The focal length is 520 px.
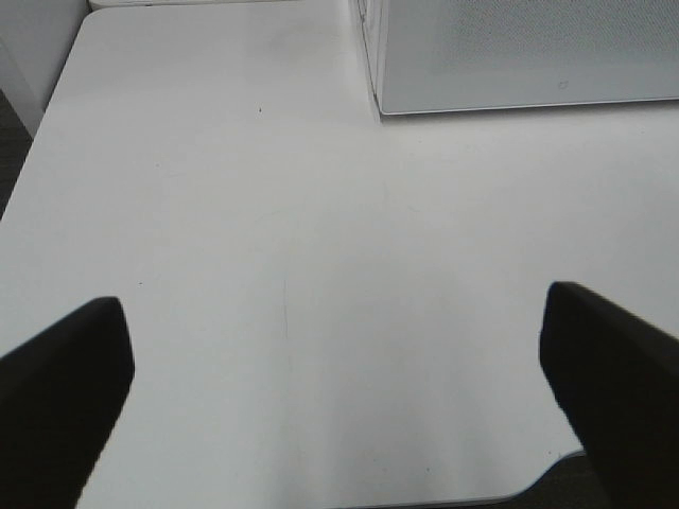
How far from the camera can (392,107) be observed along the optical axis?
20.21 inches

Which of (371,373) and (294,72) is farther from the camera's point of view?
(294,72)

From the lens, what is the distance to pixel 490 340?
15.16 inches

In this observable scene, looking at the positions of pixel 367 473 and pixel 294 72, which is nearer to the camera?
pixel 367 473

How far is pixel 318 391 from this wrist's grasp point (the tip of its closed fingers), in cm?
25.5

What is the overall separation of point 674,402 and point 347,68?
55.8 cm

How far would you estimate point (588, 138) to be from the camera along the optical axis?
51.7 centimetres

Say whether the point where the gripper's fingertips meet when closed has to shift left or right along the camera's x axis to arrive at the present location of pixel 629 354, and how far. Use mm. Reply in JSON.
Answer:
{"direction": "right", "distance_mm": 51}

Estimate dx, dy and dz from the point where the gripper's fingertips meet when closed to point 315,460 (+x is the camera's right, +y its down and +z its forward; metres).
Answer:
(-0.014, 0.114, 0.214)

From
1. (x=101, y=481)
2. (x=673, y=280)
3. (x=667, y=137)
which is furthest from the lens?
(x=667, y=137)

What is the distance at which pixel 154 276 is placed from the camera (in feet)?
1.39

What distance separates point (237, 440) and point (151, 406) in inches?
2.56

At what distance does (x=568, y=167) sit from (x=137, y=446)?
0.43 metres

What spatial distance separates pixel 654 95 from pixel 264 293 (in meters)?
0.43

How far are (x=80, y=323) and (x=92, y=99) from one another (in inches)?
21.15

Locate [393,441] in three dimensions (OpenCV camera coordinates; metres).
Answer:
(0.036, 0.137, 0.342)

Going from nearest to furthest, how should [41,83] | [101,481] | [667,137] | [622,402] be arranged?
[622,402], [101,481], [667,137], [41,83]

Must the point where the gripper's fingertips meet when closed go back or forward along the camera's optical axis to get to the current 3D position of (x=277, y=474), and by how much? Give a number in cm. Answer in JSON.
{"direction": "forward", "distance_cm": 21.0}

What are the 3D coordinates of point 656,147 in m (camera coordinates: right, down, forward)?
(0.306, -0.080, 0.507)

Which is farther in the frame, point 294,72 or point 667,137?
point 294,72

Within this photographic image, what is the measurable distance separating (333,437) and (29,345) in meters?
0.28

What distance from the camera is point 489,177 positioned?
0.49 metres

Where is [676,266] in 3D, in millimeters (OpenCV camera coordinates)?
(270, 28, 422)

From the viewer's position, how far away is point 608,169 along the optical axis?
0.49m

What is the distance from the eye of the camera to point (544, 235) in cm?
44.4

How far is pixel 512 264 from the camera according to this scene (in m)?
0.43

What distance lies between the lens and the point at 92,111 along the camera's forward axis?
0.56 meters
